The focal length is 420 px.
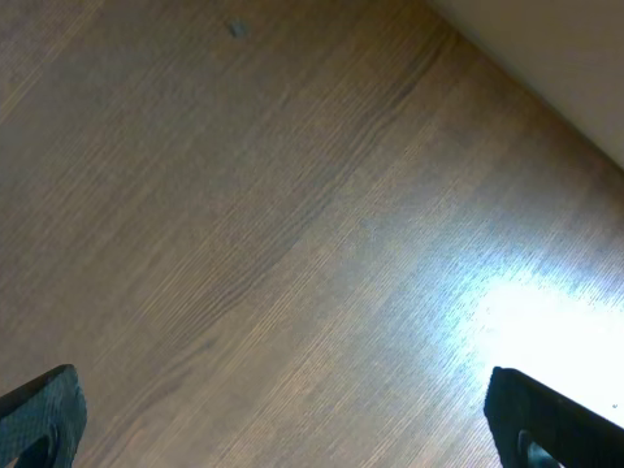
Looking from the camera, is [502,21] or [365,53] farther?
[365,53]

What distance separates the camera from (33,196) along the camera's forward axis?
364 mm

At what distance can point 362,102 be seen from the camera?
0.402 meters

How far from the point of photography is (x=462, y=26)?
409 millimetres

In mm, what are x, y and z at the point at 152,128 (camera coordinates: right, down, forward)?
(-146, -97, 378)

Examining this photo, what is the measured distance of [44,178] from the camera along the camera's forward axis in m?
0.365

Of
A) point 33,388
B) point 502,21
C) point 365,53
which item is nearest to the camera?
point 33,388

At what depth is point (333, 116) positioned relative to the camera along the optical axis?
399 mm

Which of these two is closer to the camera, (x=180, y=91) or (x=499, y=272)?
(x=180, y=91)

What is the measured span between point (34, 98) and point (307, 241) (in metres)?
0.280

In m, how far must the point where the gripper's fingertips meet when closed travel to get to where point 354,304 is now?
0.310

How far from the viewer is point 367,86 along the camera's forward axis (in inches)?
15.86

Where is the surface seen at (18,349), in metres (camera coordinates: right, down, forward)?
(-0.263, 0.103, 0.362)

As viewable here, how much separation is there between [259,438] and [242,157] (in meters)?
0.261

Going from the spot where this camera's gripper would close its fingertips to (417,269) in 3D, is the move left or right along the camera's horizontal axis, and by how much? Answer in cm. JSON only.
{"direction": "right", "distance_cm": 10.6}

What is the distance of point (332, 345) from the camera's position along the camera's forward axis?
397 mm

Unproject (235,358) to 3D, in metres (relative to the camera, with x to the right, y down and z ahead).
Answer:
(-0.070, 0.114, 0.386)

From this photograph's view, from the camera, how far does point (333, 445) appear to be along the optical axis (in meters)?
0.397

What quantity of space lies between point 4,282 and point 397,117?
1.283 ft

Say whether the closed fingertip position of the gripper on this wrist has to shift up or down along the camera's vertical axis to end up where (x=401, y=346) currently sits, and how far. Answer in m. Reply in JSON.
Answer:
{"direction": "down", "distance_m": 0.072}

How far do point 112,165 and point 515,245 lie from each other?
38.9 cm

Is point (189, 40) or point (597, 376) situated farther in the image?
point (597, 376)

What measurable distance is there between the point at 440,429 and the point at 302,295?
0.185 metres

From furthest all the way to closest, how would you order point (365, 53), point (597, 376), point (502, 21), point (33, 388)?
point (597, 376), point (365, 53), point (502, 21), point (33, 388)

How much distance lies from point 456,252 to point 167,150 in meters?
0.289

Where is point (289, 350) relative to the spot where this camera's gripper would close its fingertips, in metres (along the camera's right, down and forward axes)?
(-0.016, 0.074, 0.297)

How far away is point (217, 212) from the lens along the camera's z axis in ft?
1.262
